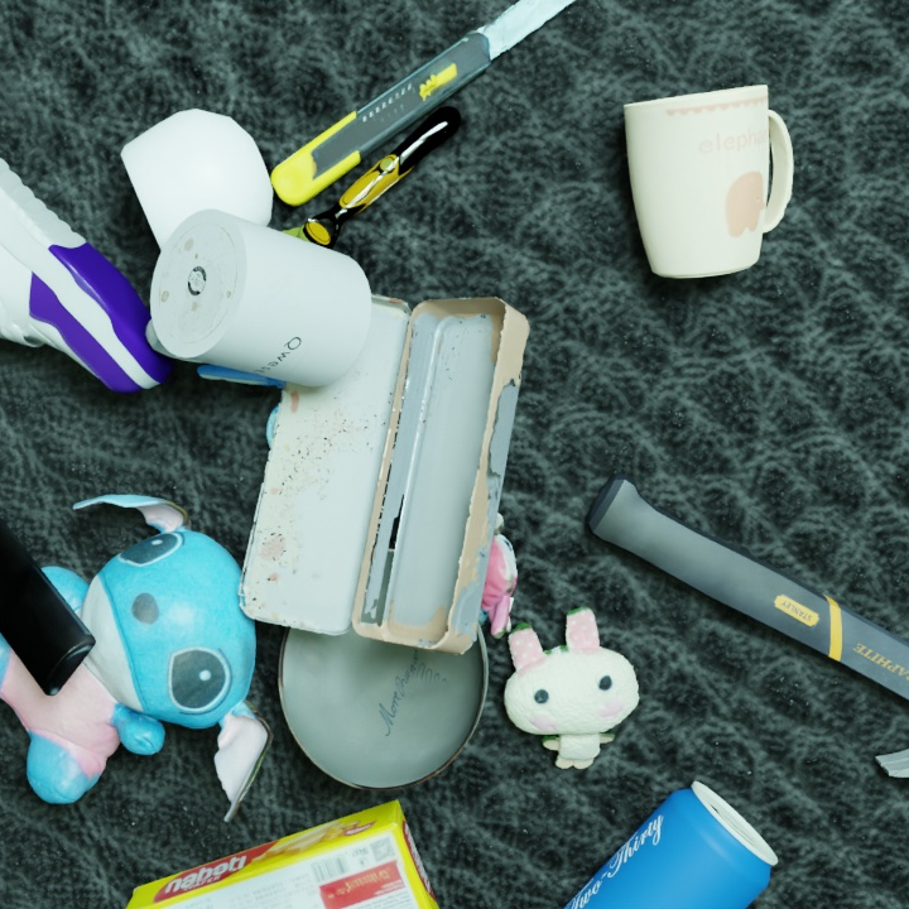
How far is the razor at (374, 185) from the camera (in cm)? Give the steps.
Edges: (305, 241), (461, 116)
True size parallel to the image plane ~ 12.6 cm
Apparent size = sqrt((461 - 305)**2 + (241 - 116)**2) = 200 px
Focal length ~ 1160 px
Distance = focal length * true size / apparent size = 1160 * 12.6 / 200 = 73.1 cm
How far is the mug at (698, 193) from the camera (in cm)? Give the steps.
Edges: (708, 91), (708, 277)
True size parallel to the image plane ~ 11.3 cm
Apparent size = 277 - 91 = 186 px
Distance = focal length * true size / apparent size = 1160 * 11.3 / 186 = 70.5 cm
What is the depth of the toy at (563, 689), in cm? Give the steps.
Edges: (580, 607), (580, 769)
True size parallel to the image plane ~ 10.6 cm
Apparent size = 769 - 607 = 162 px
Distance = focal length * true size / apparent size = 1160 * 10.6 / 162 = 75.9 cm
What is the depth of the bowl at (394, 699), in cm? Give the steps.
Edges: (277, 687), (488, 687)
True size parallel to the image plane ~ 13.4 cm
Apparent size = 488 - 277 = 211 px
Distance = focal length * true size / apparent size = 1160 * 13.4 / 211 = 73.7 cm
